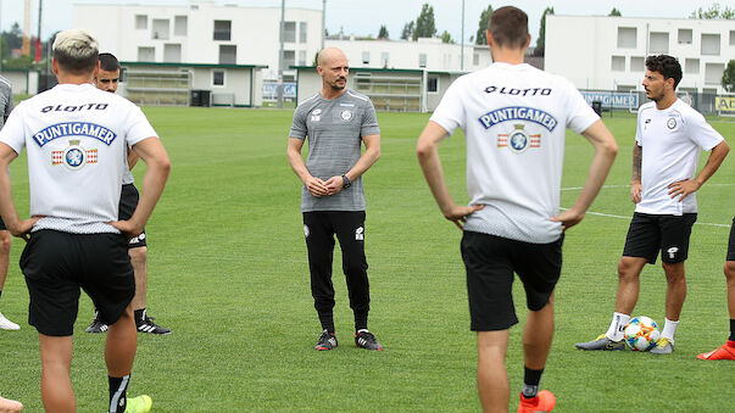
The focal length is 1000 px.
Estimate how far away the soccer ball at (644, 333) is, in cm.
734.0
